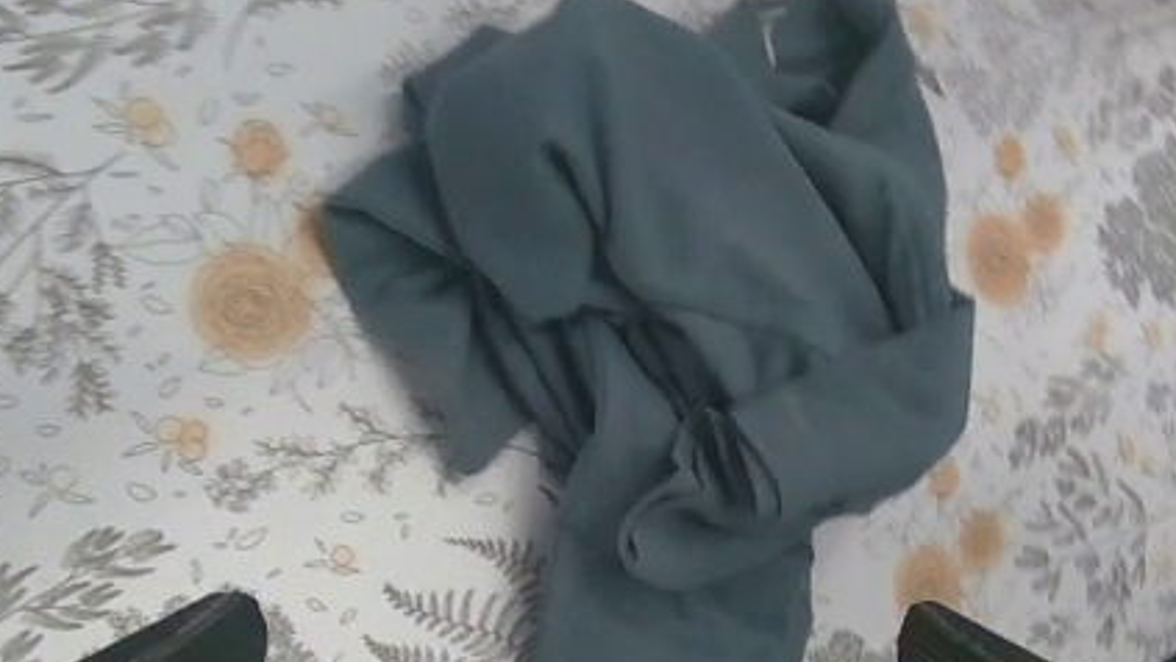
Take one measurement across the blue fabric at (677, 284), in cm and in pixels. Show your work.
Physical size ≈ 23.7 cm
Endpoints: (559, 5), (808, 594)
Size in pixels = √((808 - 559)² + (594 - 5)²) = 639 px
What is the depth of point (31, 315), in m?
0.346
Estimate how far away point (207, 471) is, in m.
0.368
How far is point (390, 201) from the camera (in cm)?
38.3
